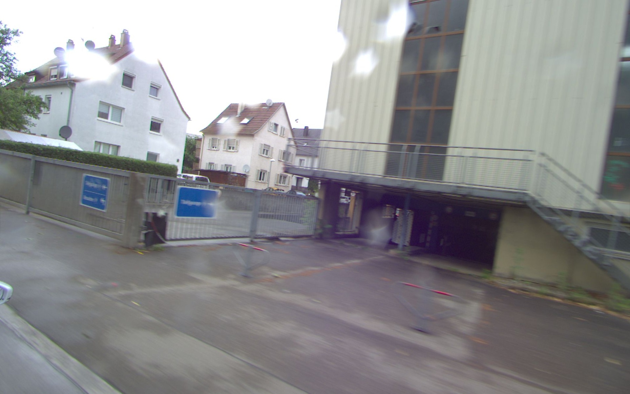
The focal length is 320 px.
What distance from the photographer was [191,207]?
773 cm

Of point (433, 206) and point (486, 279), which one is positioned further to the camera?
point (433, 206)

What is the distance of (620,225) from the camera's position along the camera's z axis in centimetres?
742

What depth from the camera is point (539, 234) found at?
9117 mm

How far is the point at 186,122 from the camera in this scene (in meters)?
30.0

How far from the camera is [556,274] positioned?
8.87 m

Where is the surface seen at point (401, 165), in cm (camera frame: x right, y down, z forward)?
(278, -126, 1062)

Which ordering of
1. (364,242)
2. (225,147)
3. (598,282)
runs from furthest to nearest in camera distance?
(225,147) → (364,242) → (598,282)

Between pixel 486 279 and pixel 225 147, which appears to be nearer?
pixel 486 279

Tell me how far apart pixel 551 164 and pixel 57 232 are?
1259cm

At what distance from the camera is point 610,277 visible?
830cm

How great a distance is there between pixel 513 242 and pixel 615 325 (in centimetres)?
373

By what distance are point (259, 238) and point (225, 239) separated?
1.43 metres

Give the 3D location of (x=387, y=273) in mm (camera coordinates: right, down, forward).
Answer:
(1714, 1576, 7822)

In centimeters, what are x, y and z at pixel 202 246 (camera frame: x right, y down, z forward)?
(-278, 94, 788)

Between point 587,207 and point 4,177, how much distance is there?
17.3 metres

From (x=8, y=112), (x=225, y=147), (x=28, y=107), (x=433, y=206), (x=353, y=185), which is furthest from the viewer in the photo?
(x=225, y=147)

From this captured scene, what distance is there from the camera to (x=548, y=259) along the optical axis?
29.5 feet

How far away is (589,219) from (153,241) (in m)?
10.9

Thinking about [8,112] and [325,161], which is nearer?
[325,161]

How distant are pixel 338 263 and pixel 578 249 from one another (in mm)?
6412

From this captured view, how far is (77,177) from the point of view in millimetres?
7867

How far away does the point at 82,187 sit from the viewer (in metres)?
7.71
